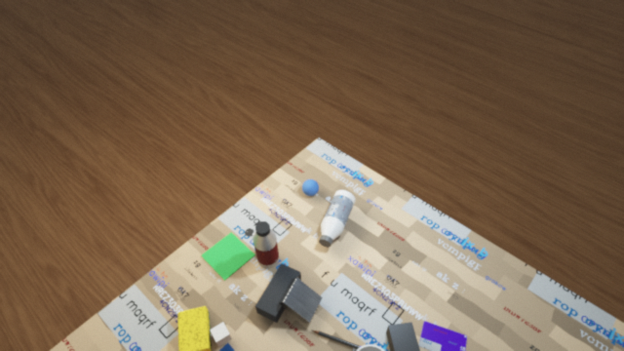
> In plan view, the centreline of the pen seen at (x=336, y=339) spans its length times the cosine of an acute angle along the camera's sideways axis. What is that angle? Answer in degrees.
20°.
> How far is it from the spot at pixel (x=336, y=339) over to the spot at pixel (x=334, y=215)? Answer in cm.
27 cm.
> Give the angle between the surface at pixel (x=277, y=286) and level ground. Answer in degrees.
0°.
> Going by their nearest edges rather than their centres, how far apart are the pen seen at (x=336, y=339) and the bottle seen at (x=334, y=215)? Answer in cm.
19 cm.
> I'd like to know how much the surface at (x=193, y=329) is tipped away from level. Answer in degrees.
0°.
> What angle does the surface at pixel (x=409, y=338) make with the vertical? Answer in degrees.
90°.
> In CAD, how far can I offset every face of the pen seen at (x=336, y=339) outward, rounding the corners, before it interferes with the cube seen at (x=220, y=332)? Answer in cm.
16 cm.
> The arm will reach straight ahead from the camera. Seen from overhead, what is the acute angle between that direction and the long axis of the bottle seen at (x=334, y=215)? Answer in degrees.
23°.
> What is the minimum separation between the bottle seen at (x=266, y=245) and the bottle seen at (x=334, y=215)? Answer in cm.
9 cm.
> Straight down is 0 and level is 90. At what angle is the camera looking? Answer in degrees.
41°.
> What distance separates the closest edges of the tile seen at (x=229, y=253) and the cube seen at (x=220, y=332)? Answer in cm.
10 cm.
